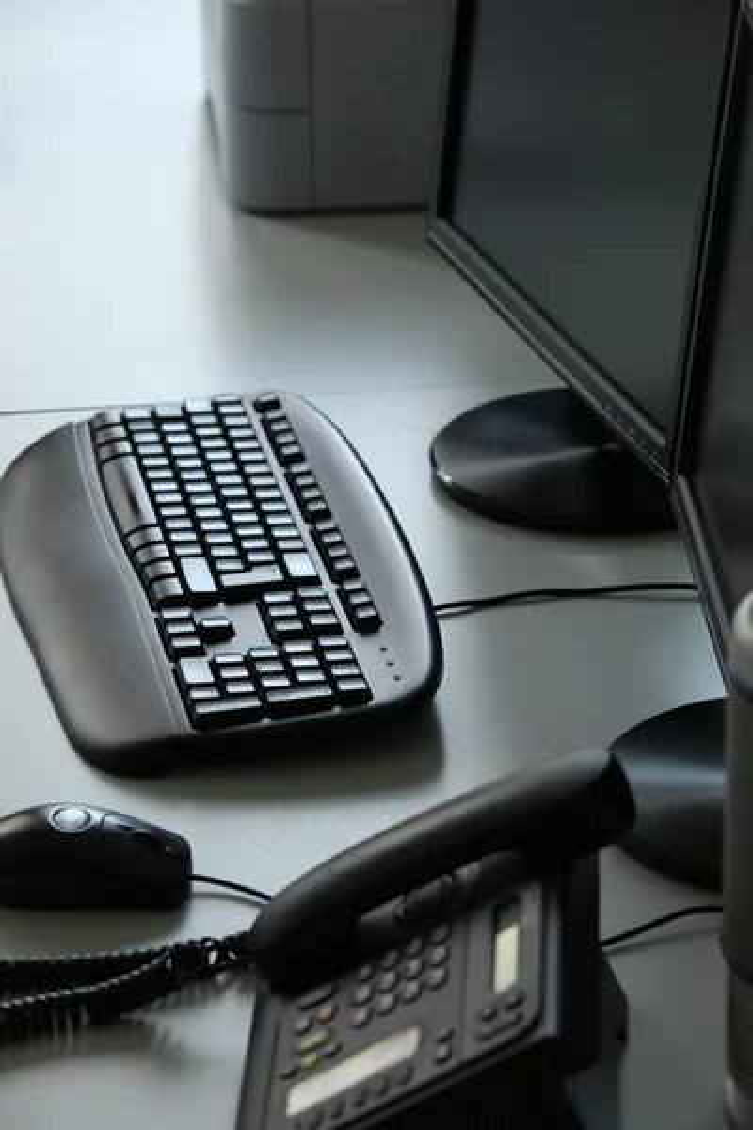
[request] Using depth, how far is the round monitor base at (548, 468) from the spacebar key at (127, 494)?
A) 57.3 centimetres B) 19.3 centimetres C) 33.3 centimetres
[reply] C
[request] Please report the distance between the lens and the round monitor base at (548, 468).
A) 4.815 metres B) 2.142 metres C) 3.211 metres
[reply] B
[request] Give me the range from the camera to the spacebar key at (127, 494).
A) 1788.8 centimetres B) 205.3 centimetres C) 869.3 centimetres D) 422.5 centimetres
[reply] B
